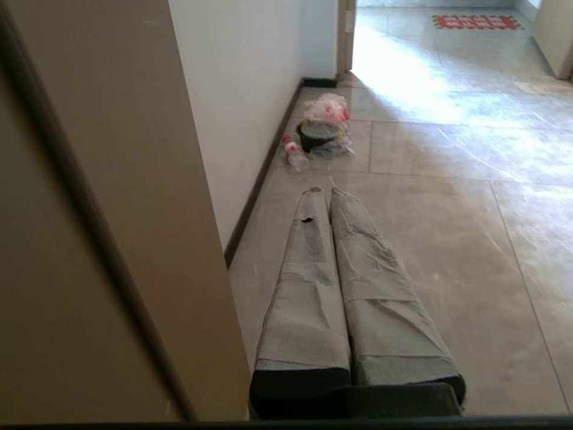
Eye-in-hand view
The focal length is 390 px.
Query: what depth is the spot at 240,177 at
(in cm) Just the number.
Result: 112
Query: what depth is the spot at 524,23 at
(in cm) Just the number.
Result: 281
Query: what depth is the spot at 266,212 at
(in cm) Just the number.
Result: 123
